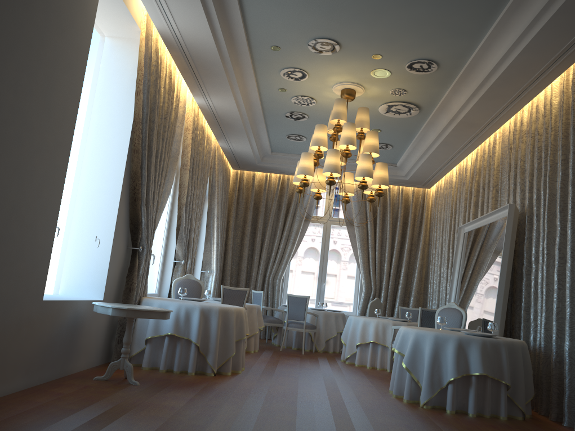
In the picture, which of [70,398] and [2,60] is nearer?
[2,60]

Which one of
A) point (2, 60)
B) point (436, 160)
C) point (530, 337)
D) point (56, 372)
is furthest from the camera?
point (436, 160)

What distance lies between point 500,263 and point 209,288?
250 inches

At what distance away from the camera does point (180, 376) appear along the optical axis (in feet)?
19.0

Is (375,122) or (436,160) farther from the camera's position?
(436,160)

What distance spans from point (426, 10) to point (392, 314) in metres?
8.11

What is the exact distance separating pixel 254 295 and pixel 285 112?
4.01 metres

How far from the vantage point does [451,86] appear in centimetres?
721

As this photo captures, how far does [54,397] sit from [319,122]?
6643 millimetres

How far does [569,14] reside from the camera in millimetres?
4908

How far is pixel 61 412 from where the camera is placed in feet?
12.3

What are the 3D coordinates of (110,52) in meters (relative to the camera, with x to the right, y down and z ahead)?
(-2.25, -2.07, 6.35)

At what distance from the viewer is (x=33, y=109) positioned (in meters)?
4.03

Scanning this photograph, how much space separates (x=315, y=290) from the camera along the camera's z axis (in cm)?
1887

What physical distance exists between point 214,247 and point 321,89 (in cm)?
459

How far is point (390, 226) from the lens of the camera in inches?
482

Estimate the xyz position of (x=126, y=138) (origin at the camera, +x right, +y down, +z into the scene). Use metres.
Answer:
(-1.98, -0.95, 6.15)

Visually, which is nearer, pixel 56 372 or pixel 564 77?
pixel 56 372

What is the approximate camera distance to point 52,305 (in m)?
4.66

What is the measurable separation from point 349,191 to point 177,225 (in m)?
3.03

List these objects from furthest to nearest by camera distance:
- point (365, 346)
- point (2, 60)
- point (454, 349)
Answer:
1. point (365, 346)
2. point (454, 349)
3. point (2, 60)

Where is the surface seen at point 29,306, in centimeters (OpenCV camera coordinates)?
(-221, 78, 426)

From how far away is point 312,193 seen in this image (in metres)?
12.7
